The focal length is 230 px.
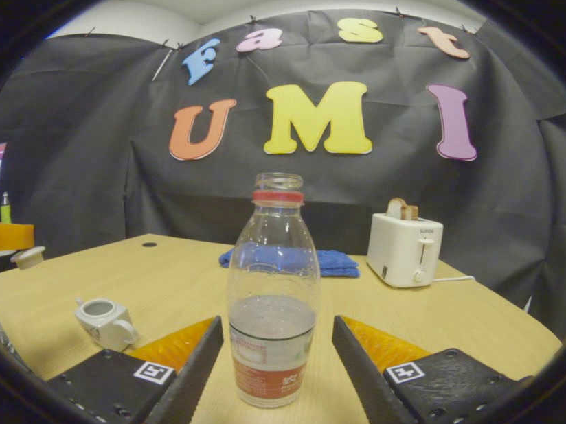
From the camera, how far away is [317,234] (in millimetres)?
751

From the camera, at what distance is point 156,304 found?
0.976 ft

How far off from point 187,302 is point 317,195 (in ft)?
1.807

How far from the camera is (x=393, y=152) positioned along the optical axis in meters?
0.659

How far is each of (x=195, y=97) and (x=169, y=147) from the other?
1.025 ft

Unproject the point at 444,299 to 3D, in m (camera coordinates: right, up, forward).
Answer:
(0.334, -0.186, 0.339)

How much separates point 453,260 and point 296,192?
76.2 cm

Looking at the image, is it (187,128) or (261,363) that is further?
(187,128)

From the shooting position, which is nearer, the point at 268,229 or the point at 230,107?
the point at 268,229

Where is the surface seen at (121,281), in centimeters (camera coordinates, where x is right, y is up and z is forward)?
(-33.9, -15.4, 36.4)

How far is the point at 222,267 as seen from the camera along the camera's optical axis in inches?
20.54

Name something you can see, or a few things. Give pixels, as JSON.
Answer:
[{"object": "water bottle", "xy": [273, 293]}]

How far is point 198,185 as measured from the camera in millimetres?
877

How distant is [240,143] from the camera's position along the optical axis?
2.767ft

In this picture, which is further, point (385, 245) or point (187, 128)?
point (187, 128)

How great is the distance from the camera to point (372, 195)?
2.261ft

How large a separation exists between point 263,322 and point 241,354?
0.132ft

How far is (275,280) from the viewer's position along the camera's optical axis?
0.122 m
